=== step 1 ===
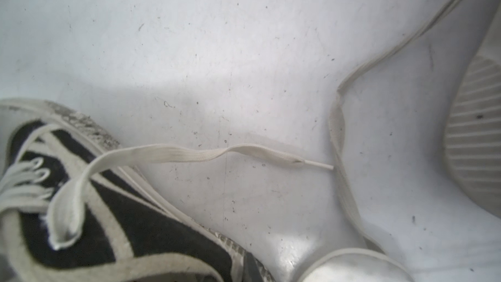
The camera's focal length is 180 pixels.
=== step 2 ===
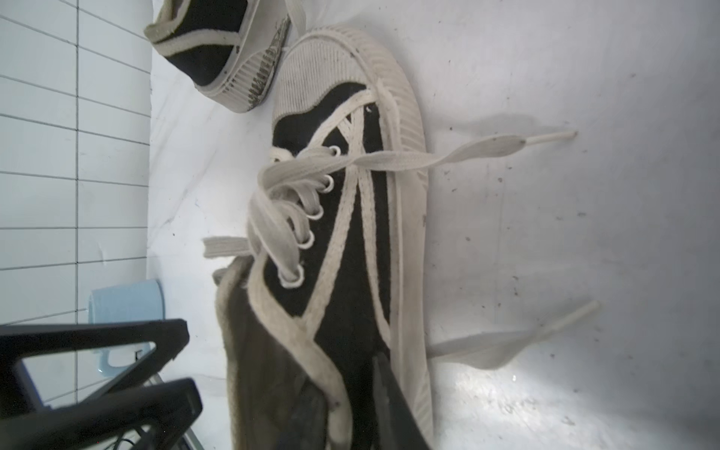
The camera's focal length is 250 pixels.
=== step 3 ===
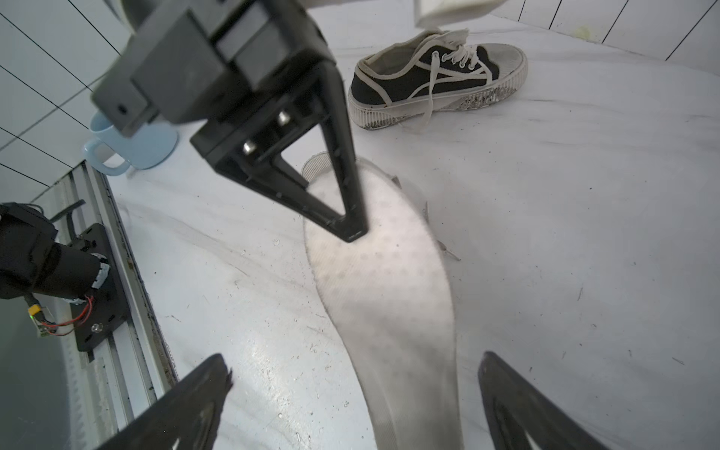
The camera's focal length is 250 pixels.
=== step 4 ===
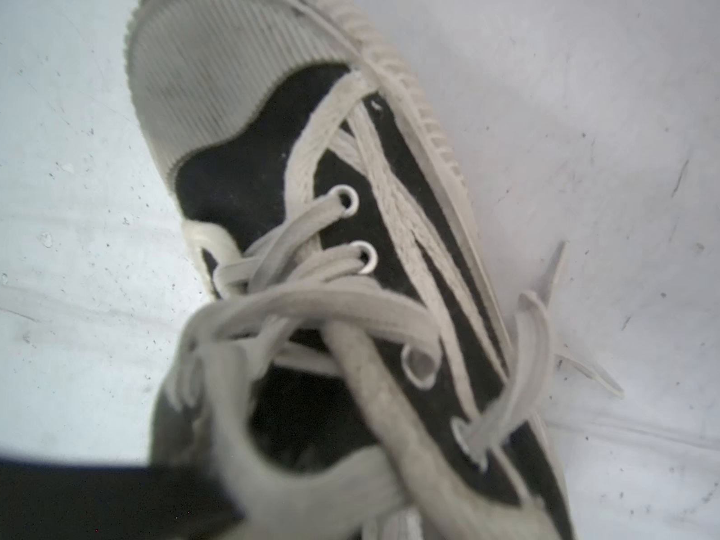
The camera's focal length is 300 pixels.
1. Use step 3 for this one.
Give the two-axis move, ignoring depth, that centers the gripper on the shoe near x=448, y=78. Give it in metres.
right: 0.123 metres, up: 0.100 metres
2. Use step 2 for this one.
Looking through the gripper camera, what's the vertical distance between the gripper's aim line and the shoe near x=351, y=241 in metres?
up: 0.036 metres
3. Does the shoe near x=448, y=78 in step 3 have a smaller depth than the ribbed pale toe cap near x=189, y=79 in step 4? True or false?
false
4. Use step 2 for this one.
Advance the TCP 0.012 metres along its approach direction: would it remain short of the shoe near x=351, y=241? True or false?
true
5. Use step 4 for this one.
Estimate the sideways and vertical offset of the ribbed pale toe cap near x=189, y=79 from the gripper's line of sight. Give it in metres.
left: 0.062 metres, up: 0.095 metres
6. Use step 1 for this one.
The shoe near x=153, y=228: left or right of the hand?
left
